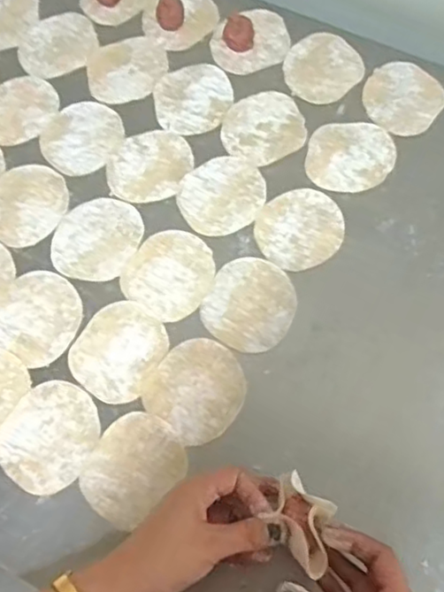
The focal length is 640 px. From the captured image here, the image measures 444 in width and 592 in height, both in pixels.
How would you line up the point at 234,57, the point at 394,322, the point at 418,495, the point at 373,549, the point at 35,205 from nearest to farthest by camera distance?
the point at 373,549, the point at 418,495, the point at 394,322, the point at 35,205, the point at 234,57

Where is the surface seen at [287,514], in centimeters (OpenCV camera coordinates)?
(4.5, 14.9, 43.3)

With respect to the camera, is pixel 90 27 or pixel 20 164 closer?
pixel 20 164

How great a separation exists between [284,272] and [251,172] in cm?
10.9

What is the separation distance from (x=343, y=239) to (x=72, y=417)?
0.923 ft

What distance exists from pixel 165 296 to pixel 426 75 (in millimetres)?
352

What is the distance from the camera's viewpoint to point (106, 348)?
0.541 metres

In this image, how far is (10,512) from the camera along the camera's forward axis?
1.622 ft

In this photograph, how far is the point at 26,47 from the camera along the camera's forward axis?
67.1 centimetres

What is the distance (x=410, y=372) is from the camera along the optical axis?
1.726 feet

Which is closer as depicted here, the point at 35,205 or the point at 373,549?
the point at 373,549

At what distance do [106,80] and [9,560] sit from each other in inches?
17.90

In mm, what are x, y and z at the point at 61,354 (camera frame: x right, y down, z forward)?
(-136, 50, 543)

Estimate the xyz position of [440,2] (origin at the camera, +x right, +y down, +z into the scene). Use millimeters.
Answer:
(218, -292, 643)

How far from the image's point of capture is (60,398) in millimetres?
526

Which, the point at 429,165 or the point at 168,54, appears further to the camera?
the point at 168,54

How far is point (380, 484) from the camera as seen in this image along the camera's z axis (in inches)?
19.55

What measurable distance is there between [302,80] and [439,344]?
0.303 metres

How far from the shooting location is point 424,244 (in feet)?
1.875

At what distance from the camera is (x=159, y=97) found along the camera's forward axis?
0.644 meters

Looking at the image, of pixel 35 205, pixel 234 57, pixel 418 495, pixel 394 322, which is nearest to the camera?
pixel 418 495

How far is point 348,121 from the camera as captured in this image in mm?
629

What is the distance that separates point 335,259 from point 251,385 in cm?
13.8
